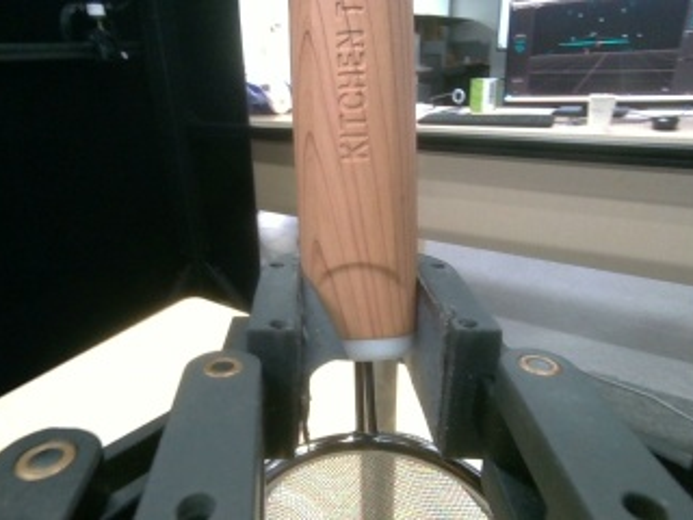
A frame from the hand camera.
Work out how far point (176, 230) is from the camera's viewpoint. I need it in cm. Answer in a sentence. In this image, the depth of point (176, 230) is roughly 136.2 centimetres.
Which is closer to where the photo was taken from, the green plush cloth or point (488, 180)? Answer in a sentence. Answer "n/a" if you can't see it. n/a
